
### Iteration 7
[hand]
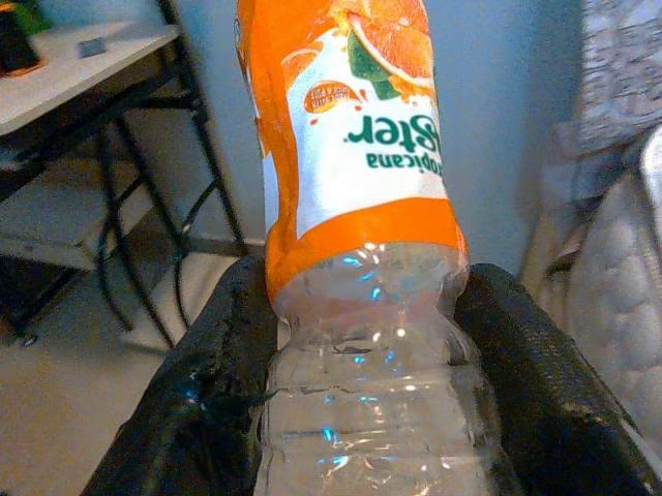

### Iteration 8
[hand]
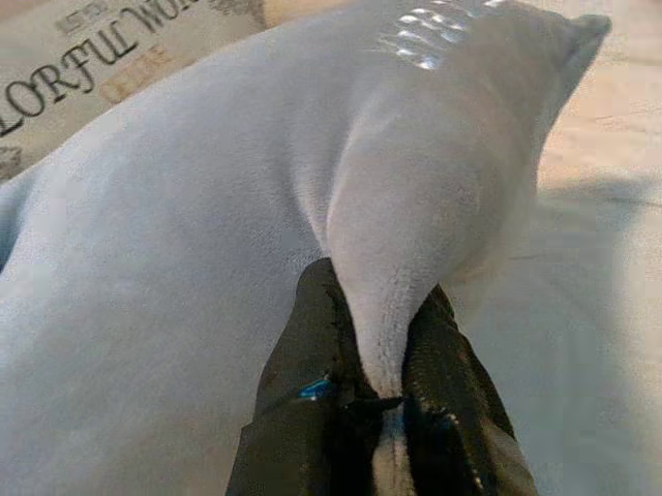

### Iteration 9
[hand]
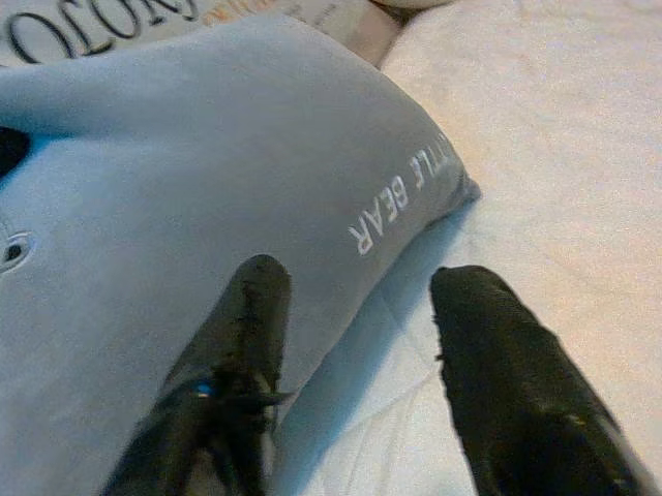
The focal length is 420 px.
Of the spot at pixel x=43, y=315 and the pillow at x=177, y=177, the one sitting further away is the pillow at x=177, y=177.
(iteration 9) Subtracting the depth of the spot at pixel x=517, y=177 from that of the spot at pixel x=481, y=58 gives 22.0 cm.
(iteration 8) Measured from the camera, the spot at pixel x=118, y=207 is 12.0 cm away.
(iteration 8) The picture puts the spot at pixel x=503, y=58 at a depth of 16.5 cm.
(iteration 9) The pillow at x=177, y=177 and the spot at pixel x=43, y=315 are 7.8 cm apart.
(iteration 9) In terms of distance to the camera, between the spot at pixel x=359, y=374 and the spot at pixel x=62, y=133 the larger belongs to the spot at pixel x=359, y=374.
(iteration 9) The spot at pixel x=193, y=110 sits 22.4 cm from the camera.
